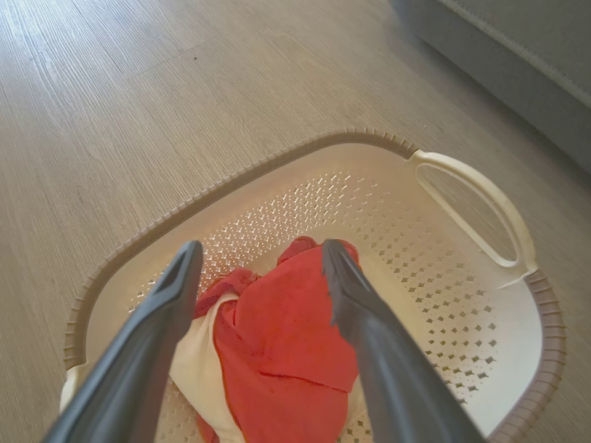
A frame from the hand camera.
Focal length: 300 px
Along the camera's viewing axis, pixel <562, 217> is 16 in out.
Between pixel <253, 403> and pixel <112, 45>, the one that lies farther from the camera is pixel <112, 45>.
The depth of pixel <168, 185> is 16 in.
